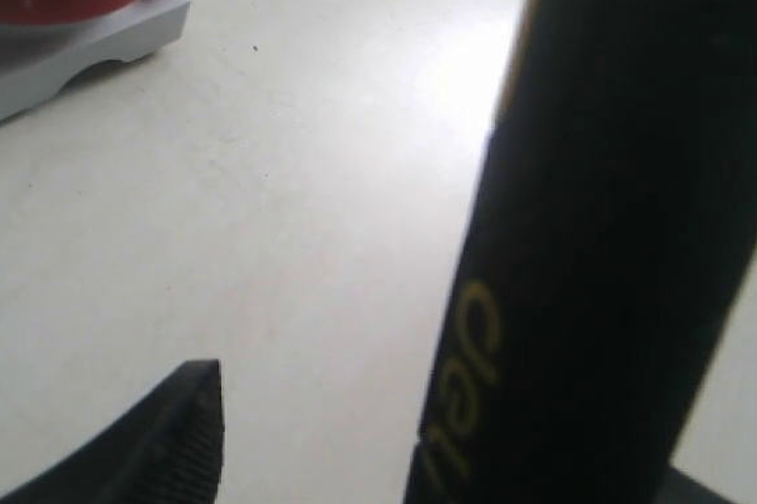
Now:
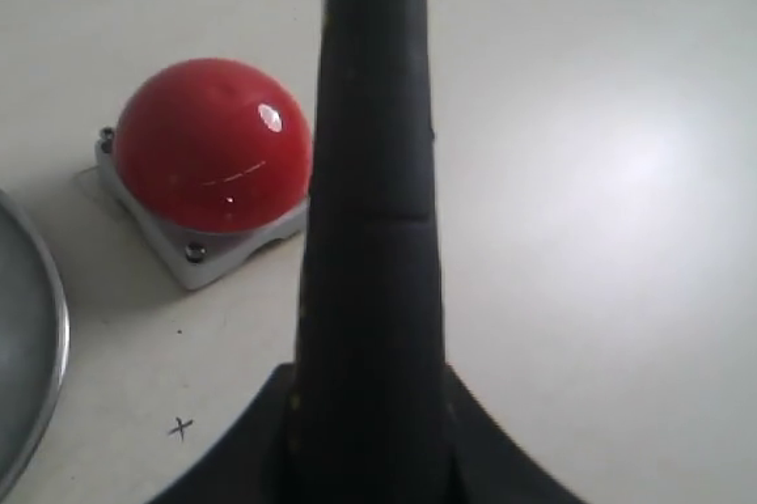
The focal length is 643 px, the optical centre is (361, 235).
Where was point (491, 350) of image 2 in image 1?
[422, 231]
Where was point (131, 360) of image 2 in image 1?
out of view
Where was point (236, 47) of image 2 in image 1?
out of view
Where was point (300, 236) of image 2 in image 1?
[155, 62]
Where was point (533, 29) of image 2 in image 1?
out of view
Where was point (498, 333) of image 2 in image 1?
[429, 209]
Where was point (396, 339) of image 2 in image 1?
moved
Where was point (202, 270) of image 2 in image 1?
out of view
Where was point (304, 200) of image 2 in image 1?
out of view
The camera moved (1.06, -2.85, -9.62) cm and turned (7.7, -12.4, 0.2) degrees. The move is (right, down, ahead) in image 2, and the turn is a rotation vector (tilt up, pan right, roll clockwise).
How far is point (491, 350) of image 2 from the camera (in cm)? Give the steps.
In image 1: (422, 231)
Lens distortion: small
Without the rotation = (422, 231) rotated by (-7.7, 12.4, -0.2) degrees = (569, 320)
Disparity in x = 569 - 491 = 78 px
Pixels from centre = 569 - 361 = 208 px
Depth = (focal length * move right - pixels from centre * move ahead) / disparity = (643 * 1.06 - 208 * (-9.62)) / 78 = (681.58 - (-2000.96)) / 78 = 2682.54 / 78 = 34.4 cm
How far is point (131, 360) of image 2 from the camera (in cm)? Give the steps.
In image 1: out of view, so can't triangulate
Depth: about 28.3 cm
